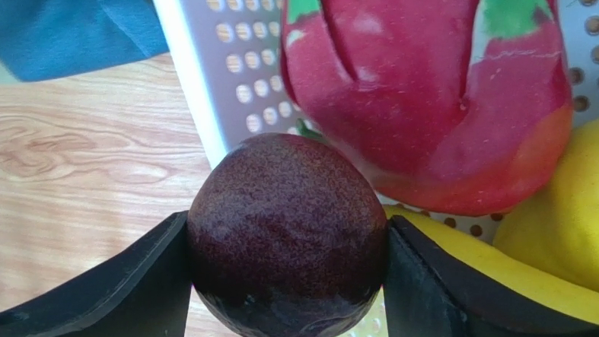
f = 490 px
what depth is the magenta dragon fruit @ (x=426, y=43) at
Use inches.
5.2 in
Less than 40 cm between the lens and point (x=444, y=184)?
Yes
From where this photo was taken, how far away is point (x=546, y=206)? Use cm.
16.5 cm
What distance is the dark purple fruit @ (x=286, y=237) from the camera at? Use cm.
11.5 cm
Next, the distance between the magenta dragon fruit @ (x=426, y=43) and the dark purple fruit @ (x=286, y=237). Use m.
0.064 m
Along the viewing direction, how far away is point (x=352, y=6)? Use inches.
5.3 in
